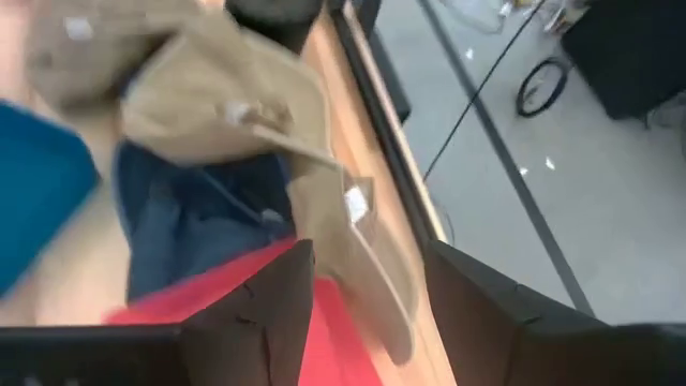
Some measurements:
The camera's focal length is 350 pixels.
Prompt: i need the depth for the spot at column 49, row 174
[centimeters]
Response: 36.1 cm

Prompt: i need the depth for the spot at column 255, row 359
[centimeters]
Response: 5.1 cm

Prompt: i need the depth for the spot at column 570, row 153
[centimeters]
Response: 176.7 cm

Prompt: i need the depth for the spot at column 303, row 277
[centimeters]
Response: 8.1 cm

Prompt: i need the depth for the spot at column 570, row 248
[centimeters]
Response: 153.3 cm

Prompt: i need the depth for the spot at column 582, row 149
[centimeters]
Response: 179.7 cm

